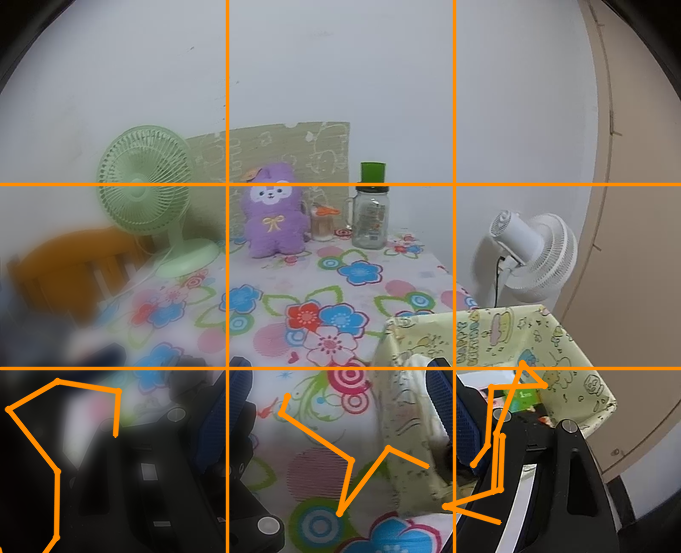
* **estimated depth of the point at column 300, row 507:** 163 mm
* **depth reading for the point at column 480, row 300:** 906 mm
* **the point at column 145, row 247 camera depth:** 574 mm
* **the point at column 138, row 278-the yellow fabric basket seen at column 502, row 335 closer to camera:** The yellow fabric basket seen at column 502, row 335
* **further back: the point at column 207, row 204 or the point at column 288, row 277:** The point at column 207, row 204
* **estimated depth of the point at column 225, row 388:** 88 mm
